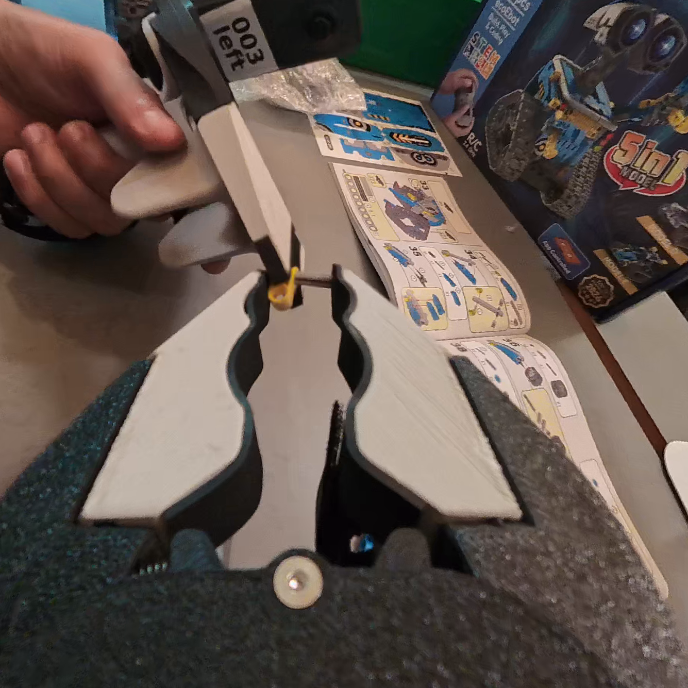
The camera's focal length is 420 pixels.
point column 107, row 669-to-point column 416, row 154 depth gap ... 390 millimetres.
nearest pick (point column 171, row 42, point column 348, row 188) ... Point column 171, row 42.
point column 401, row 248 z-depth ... 328 millimetres.
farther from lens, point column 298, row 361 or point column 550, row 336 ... Point column 550, row 336.
